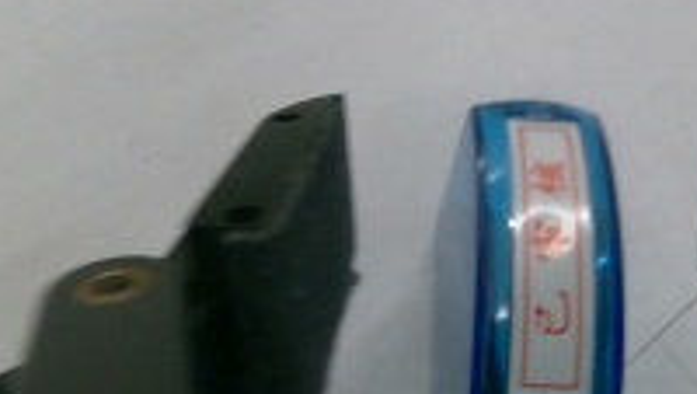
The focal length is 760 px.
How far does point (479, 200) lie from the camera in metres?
0.10

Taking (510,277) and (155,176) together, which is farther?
(155,176)

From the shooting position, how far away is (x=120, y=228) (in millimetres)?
158

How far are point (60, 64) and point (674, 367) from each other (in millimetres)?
143

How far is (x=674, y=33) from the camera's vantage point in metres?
0.18

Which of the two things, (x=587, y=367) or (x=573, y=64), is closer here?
(x=587, y=367)

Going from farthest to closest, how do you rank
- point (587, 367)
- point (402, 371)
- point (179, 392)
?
point (402, 371)
point (587, 367)
point (179, 392)

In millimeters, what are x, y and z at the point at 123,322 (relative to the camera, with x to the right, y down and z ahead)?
(-21, 12, 76)

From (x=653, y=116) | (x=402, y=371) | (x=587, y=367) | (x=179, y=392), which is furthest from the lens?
(x=653, y=116)

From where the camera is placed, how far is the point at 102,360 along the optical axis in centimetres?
7.1

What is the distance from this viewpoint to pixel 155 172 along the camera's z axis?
0.536 feet

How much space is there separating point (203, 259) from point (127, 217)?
0.08 metres

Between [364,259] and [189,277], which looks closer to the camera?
[189,277]

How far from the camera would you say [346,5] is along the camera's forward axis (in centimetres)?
18.2

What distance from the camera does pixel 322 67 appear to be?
17.4 cm

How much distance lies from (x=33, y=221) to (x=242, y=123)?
0.04 metres

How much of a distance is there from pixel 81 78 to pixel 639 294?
0.414 ft

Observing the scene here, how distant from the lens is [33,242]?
157 mm

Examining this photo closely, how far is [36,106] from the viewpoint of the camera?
17.1 centimetres

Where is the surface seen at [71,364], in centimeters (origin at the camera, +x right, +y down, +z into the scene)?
(-2.4, 1.5, 7.1)

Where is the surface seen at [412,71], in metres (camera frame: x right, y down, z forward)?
(0.015, -0.028, 0.173)

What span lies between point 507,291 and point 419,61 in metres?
0.09

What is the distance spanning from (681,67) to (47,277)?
14.4 centimetres
